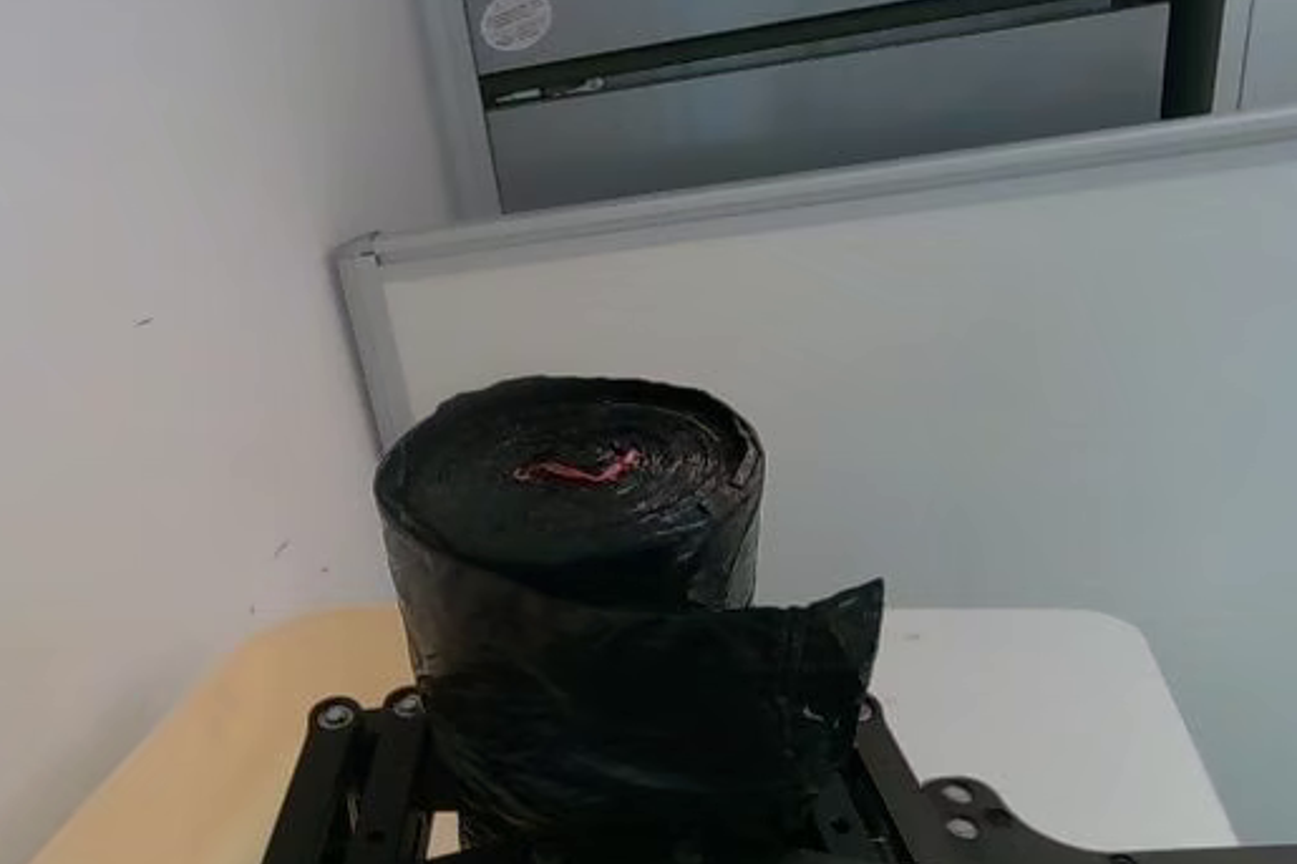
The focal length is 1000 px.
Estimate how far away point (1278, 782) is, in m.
0.796
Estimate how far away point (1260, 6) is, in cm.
82.2
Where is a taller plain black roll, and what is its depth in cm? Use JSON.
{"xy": [608, 688], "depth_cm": 11.3}
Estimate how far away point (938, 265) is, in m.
0.695
